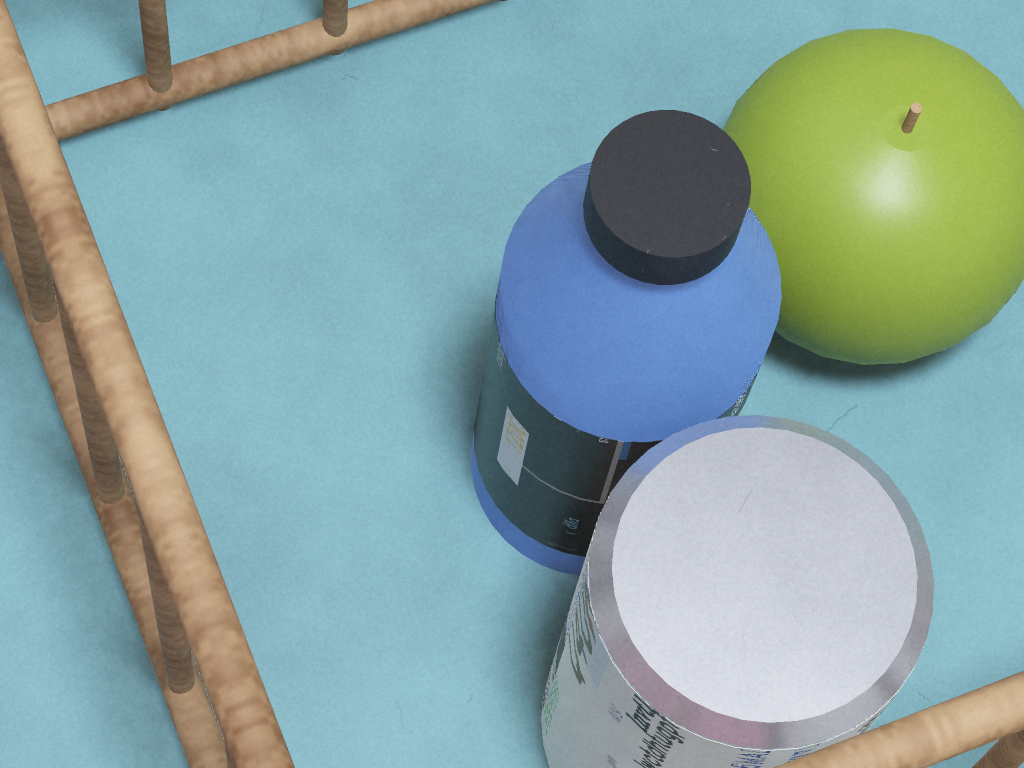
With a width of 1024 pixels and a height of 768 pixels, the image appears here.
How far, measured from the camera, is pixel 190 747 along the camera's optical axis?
624mm

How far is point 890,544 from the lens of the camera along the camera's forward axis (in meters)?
0.533

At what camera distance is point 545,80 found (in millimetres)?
699

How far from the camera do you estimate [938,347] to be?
645 millimetres

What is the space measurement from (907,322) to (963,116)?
1.87 inches

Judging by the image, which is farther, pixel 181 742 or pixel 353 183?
pixel 353 183

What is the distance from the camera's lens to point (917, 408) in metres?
0.675

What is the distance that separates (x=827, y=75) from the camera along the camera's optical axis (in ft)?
2.067

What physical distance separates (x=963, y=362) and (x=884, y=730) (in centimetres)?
22.7

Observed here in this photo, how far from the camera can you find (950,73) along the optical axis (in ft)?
2.070

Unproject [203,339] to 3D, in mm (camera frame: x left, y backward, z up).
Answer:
(73, -669, 11)

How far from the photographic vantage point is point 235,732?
45.9 centimetres

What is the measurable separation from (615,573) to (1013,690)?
8.7 centimetres

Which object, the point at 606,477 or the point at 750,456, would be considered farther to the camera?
the point at 606,477

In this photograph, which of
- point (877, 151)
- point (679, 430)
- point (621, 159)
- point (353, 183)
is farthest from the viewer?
point (353, 183)

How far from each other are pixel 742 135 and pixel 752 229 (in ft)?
0.289

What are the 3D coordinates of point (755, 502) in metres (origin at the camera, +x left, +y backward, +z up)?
(-0.046, -0.534, -0.023)
